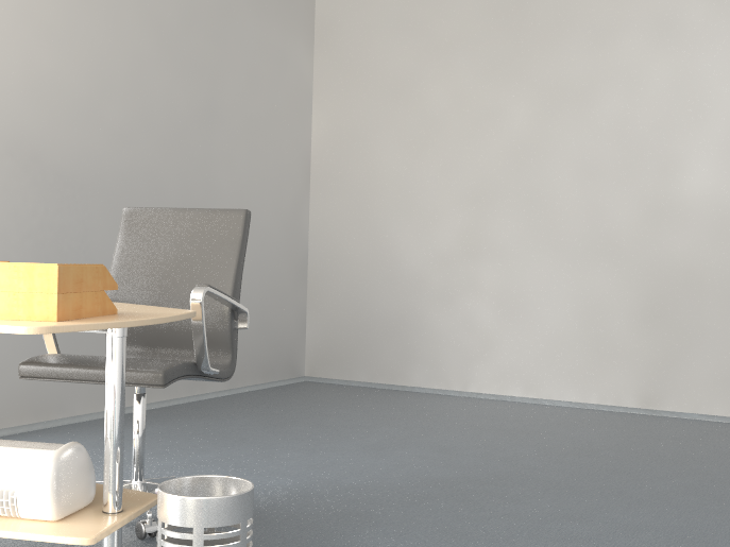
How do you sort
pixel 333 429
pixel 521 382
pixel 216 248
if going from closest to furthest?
pixel 216 248 → pixel 333 429 → pixel 521 382

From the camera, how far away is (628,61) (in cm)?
576

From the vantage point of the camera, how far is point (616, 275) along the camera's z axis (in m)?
5.78

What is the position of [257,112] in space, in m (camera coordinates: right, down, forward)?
(-0.71, -1.06, 6.25)

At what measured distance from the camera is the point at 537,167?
19.8ft

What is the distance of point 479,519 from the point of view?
10.5 feet

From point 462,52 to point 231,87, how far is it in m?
1.55

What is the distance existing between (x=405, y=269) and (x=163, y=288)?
3.31 metres

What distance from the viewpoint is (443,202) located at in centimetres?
634

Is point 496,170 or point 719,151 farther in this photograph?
point 496,170

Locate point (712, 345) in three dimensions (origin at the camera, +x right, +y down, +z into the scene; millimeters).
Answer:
(2056, 428, 5511)

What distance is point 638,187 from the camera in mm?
5726

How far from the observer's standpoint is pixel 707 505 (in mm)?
3485

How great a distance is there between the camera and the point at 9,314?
1.92 m

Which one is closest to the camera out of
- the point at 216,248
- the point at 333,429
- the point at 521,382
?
the point at 216,248

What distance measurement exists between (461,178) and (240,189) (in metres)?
1.46

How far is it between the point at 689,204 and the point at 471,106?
5.13ft

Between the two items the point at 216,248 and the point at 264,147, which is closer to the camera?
the point at 216,248

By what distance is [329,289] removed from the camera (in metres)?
6.76

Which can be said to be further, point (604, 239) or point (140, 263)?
point (604, 239)

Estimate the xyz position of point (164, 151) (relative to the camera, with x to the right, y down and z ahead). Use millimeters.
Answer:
(-1149, -700, 5449)

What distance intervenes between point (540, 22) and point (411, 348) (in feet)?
7.57

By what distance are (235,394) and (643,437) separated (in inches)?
101
